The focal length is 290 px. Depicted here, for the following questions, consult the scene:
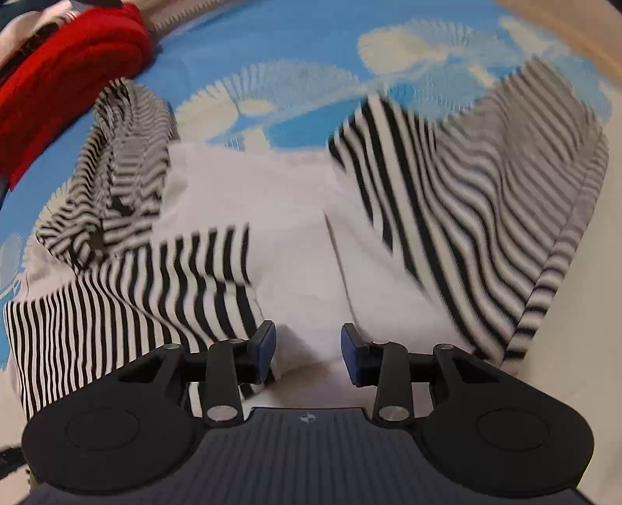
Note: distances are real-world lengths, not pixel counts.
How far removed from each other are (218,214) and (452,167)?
208 millimetres

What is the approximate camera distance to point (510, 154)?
212 millimetres

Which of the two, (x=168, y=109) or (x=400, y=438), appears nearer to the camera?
(x=400, y=438)

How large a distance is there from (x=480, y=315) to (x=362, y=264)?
93mm

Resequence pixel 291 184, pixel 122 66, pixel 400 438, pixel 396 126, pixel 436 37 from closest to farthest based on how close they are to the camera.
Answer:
1. pixel 400 438
2. pixel 396 126
3. pixel 291 184
4. pixel 436 37
5. pixel 122 66

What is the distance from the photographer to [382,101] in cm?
20.7

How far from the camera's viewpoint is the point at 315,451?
0.046 m

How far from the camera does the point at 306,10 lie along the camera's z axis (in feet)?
1.585

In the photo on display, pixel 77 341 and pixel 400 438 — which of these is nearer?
pixel 400 438

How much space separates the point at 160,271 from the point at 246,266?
0.088 metres

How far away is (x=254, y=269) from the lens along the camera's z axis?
22.3 centimetres

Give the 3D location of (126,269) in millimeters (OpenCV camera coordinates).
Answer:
(-180, 16, 247)

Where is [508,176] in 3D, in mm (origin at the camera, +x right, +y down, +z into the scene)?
(170, -67, 206)

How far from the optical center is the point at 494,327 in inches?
6.54

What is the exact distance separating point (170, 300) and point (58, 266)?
0.237m

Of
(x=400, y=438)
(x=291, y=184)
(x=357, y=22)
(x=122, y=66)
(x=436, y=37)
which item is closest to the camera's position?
(x=400, y=438)

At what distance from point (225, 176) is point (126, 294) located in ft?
0.496

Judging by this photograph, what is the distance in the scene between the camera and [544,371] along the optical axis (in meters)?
0.146

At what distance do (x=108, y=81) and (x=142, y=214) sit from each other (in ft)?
1.749

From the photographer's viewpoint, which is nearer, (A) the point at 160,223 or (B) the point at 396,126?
(B) the point at 396,126

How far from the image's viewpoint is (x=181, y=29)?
0.625 metres

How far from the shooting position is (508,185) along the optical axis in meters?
0.204

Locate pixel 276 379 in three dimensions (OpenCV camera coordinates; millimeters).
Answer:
(-22, 82, 178)
